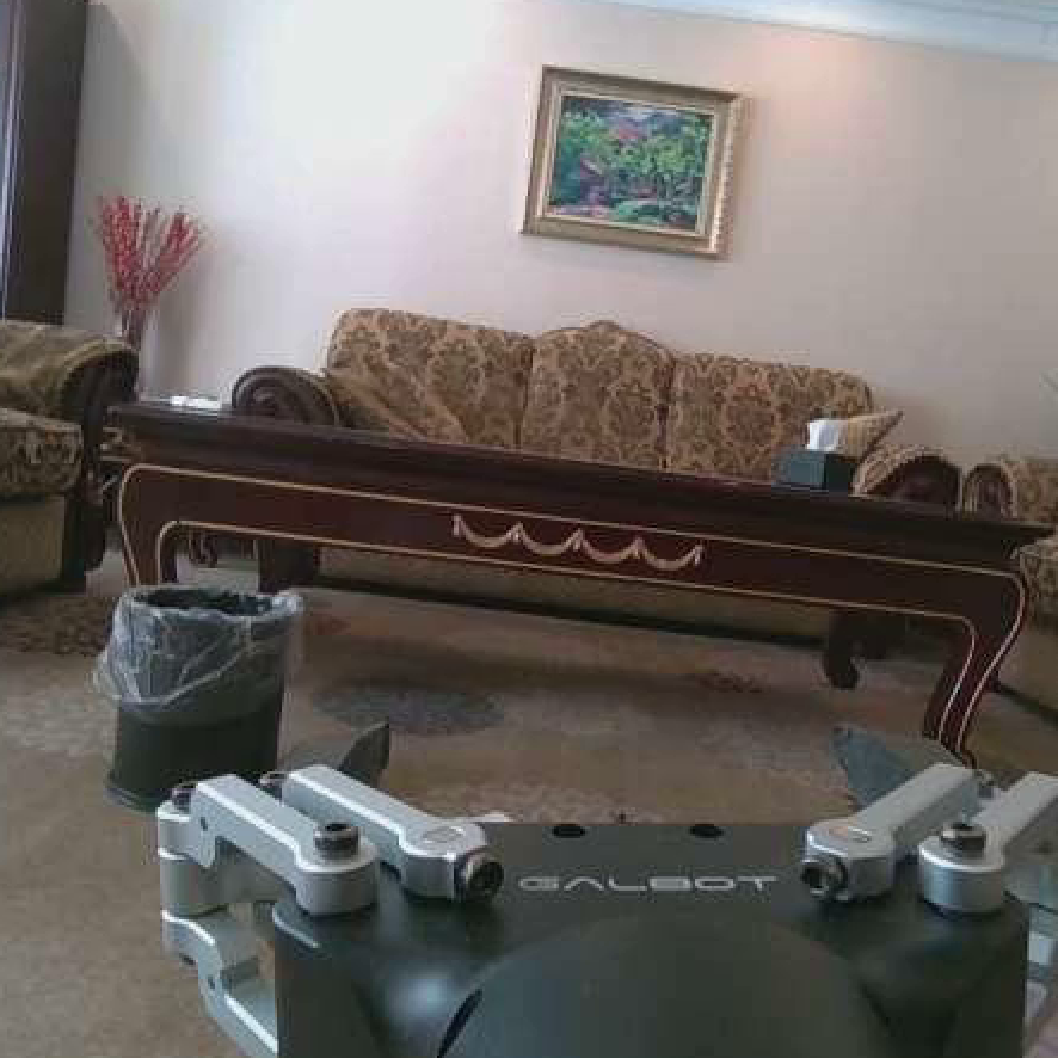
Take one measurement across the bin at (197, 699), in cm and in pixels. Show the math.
Real size ≈ 21.0 cm
Edges: (113, 693), (282, 705)
Apparent size = √((282 - 113)² + (705 - 693)²) = 169 px
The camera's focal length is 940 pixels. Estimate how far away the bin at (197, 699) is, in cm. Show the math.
Distance from the camera = focal length · real size / apparent size = 940 · 21.0 / 169 = 116.8 cm
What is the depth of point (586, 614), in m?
2.857
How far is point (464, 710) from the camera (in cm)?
178.9
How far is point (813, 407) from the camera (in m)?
3.325
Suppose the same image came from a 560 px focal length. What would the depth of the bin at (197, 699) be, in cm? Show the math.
Distance from the camera = focal length · real size / apparent size = 560 · 21.0 / 169 = 69.6 cm
